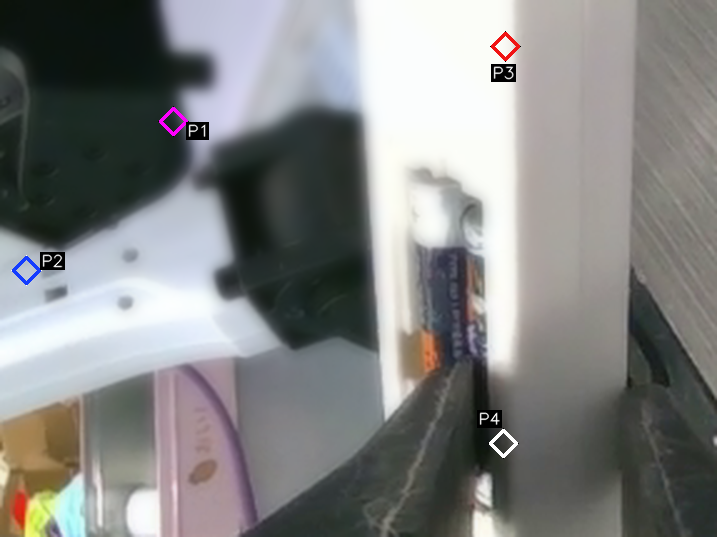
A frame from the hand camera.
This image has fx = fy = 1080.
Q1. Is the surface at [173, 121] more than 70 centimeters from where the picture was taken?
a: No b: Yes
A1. a

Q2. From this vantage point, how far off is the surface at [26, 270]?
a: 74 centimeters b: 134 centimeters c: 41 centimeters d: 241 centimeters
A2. c

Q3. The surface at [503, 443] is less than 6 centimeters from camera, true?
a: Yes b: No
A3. b

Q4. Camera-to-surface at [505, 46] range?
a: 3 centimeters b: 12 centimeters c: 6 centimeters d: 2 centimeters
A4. b

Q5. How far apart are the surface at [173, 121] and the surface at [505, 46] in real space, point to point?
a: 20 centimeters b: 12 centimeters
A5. a

